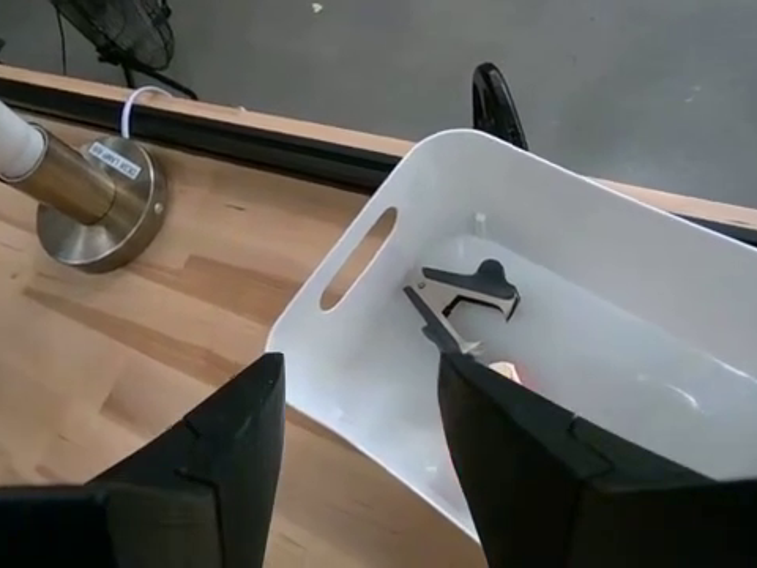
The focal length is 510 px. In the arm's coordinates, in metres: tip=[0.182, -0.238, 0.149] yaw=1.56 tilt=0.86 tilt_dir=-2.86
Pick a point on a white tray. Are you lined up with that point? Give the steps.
White tray: pixel (660, 332)
Spot straight below the gripper: (445, 458)
Offset right in the picture ≈ 0.103 m
Offset up in the picture ≈ 0.051 m
Picture right, in the arm's axes = (cos(yaw), sin(yaw)) = (cos(1.56), sin(1.56)) = (0.011, 1.000)
Picture up, in the arm's axes = (-sin(yaw), cos(yaw)) = (-1.000, 0.011)
Move = offset right · picture right + offset up · picture up = 0.103 · (0.011, 1.000) + 0.051 · (-1.000, 0.011) = (-0.050, 0.104) m
Goal = tip + move = (0.182, -0.238) + (-0.050, 0.104) = (0.132, -0.134) m
Distance to move = √((-0.050)² + 0.104²) = 0.115 m
Lined up (within 0.02 m)? 0.115 ≥ 0.02, so no
